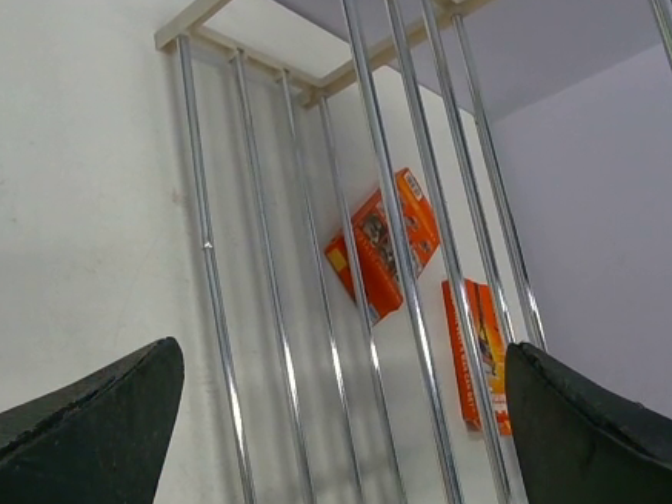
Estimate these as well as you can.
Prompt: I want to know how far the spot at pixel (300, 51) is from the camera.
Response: 0.68 m

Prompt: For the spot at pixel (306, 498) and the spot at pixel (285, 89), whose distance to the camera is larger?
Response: The spot at pixel (285, 89)

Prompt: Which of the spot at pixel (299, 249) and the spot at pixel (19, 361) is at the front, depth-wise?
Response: The spot at pixel (19, 361)

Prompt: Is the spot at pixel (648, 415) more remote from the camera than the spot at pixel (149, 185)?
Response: Nope

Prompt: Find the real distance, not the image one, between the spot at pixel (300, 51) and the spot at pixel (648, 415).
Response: 0.64 m

